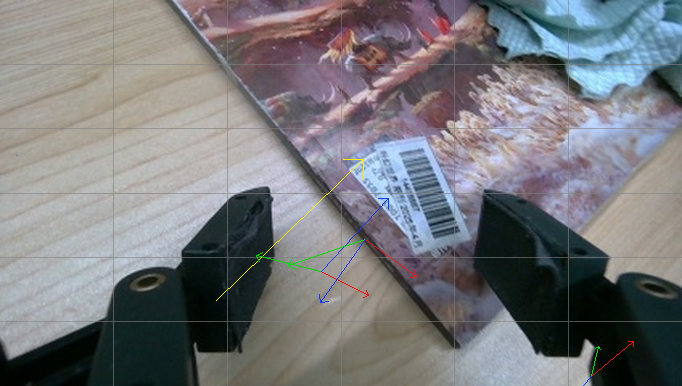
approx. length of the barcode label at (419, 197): 3.8 cm.
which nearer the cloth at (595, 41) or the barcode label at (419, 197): The barcode label.
